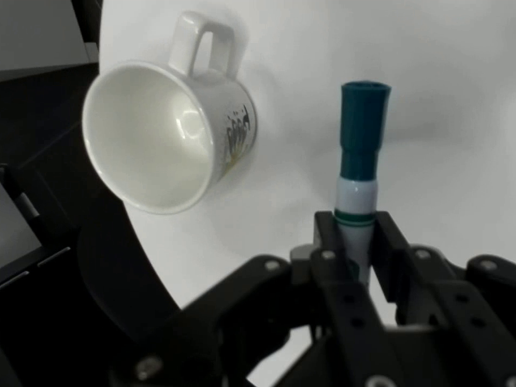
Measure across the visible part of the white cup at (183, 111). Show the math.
True span ≈ 12.3 cm
Edge pixels: (99, 175), (237, 72)
Span in the image = √((237 − 99)² + (175 − 72)²) = 172 px
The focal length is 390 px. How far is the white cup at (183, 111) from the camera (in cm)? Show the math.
Distance from the camera = focal length × true span ÷ span in the image = 390 × 12.3 ÷ 172 = 27.9 cm
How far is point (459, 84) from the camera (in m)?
0.250
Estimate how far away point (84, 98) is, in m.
1.157
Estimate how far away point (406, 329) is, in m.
0.097
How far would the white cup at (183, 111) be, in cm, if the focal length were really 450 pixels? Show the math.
Distance from the camera = focal length × true span ÷ span in the image = 450 × 12.3 ÷ 172 = 32.2 cm
